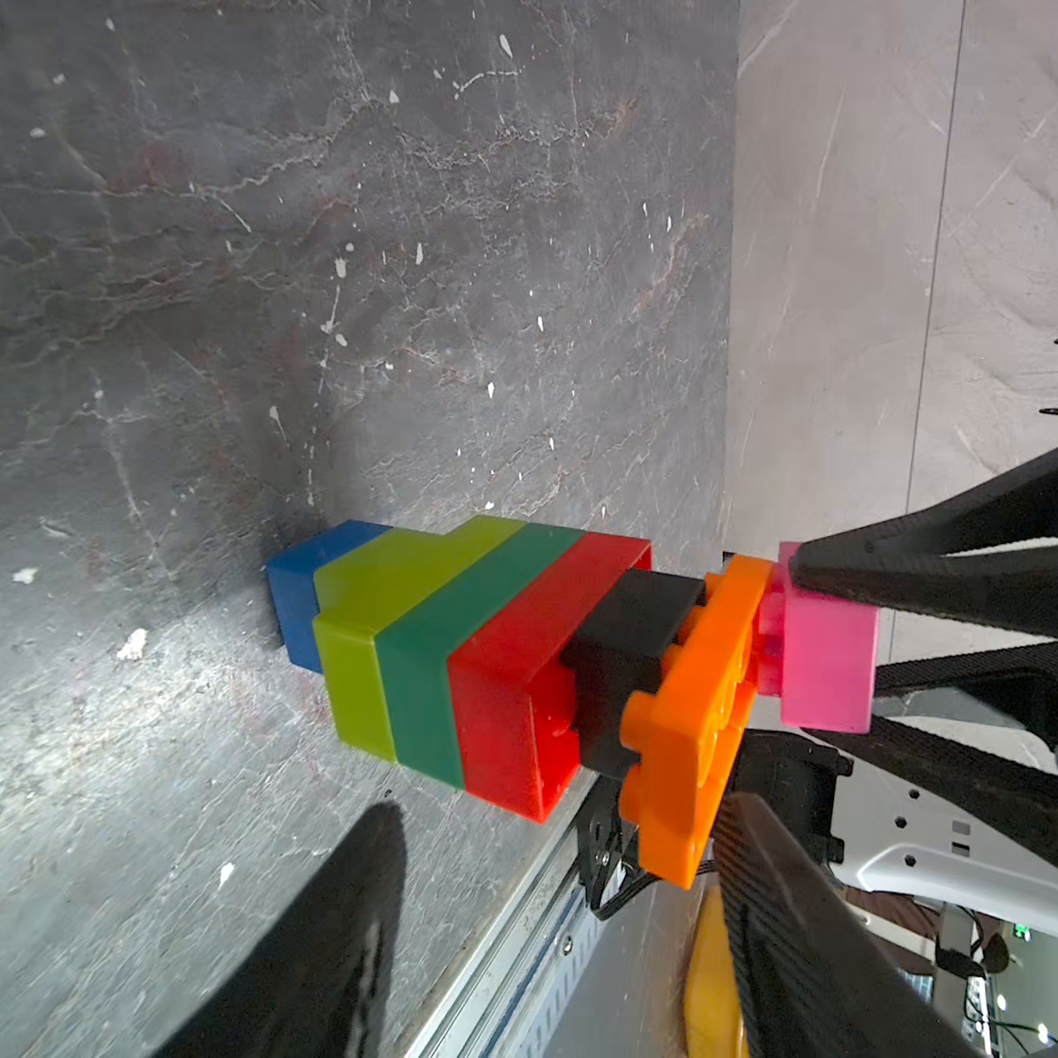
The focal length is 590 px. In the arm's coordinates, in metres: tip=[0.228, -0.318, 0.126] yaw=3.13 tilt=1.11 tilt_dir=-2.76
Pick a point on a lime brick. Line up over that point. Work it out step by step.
Lime brick: pixel (361, 642)
Spot straight below the gripper: (167, 698)
Gap right in the image ≈ 0.009 m
Gap up in the image ≈ 0.020 m
Image right, in the arm's axes = (cos(yaw), sin(yaw)) = (cos(3.13), sin(3.13)) = (-1.000, 0.012)
Image up, in the arm's axes = (-sin(yaw), cos(yaw)) = (-0.012, -1.000)
Move = gap right * image right + gap up * image up = 0.009 * (-1.000, 0.012) + 0.020 * (-0.012, -1.000) = (-0.009, -0.020) m
New position = tip + move = (0.228, -0.318) + (-0.009, -0.020) = (0.219, -0.338) m
Length of the move = sqrt((-0.009)^2 + (-0.020)^2) = 0.022 m
Already lined up (within 0.02 m)? 0.022 >= 0.02, so no
